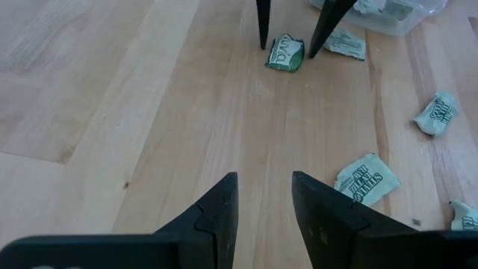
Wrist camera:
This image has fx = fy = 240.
<question>Should the hand be moved left or right to match up with the container located at (389, 17)? Return JSON.</question>
<answer>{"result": "right"}</answer>
<question>What's the left-right separation from the fingertips to the green packet located at (286, 57), in inches? Return JSON. Positive means right.</question>
<answer>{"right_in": 1.3}</answer>
<question>Is the green packet located at (286, 57) still farther away than 10 inches along the line the tool tip is pointing? Return JSON.</question>
<answer>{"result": false}</answer>
